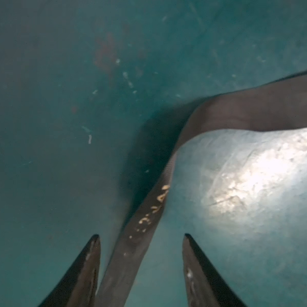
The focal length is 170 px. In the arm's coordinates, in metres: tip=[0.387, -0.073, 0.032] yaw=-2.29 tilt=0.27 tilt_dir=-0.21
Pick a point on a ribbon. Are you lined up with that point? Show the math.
Ribbon: pixel (270, 109)
Going straight down, the gripper lands at: (143, 224)
Offset right in the image ≈ 0.069 m
Offset up in the image ≈ 0.070 m
Image right, in the arm's axes = (cos(yaw), sin(yaw)) = (cos(-2.29), sin(-2.29)) = (-0.659, -0.752)
Image up, in the arm's axes = (-sin(yaw), cos(yaw)) = (0.752, -0.659)
Move = offset right × image right + offset up × image up = 0.069 × (-0.659, -0.752) + 0.070 × (0.752, -0.659) = (0.007, -0.098) m
Target = tip + move = (0.387, -0.073) + (0.007, -0.098) = (0.394, -0.171) m
Length of the move = √(0.007² + (-0.098)²) = 0.098 m
Lined up (within 0.02 m)? 0.098 ≥ 0.02, so no
